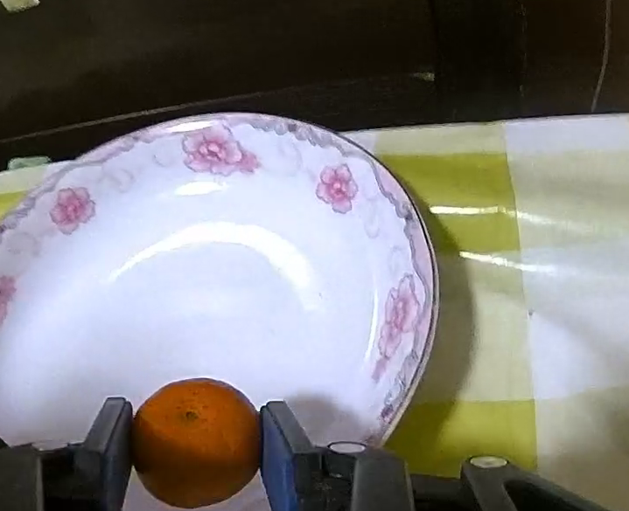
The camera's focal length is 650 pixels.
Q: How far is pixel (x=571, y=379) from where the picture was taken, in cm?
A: About 19.4 centimeters.
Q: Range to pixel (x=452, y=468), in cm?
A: About 18.7 centimeters.
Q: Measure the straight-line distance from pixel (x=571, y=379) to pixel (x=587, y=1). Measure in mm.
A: About 635 millimeters.
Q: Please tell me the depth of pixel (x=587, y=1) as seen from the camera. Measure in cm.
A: About 67.8 centimeters.
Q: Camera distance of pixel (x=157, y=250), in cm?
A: About 25.6 centimeters.
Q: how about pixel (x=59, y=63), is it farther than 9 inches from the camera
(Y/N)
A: Y.
